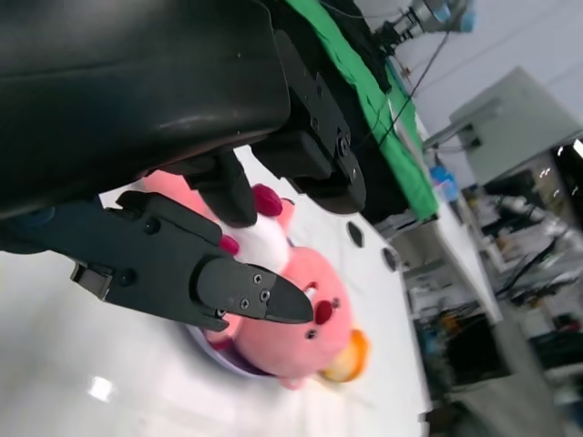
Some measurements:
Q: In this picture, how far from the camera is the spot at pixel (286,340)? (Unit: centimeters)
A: Somewhere near 30.3 cm.
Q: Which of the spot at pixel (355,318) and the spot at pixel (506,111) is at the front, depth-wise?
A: The spot at pixel (355,318).
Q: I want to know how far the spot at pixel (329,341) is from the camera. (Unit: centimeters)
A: 32.1 cm or so.
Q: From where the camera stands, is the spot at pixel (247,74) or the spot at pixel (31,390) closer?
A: Should be the spot at pixel (247,74).
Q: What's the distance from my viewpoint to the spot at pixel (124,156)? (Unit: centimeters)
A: Maybe 6.3 cm.
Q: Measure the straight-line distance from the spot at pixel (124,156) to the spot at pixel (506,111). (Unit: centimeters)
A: roughly 160.9 cm
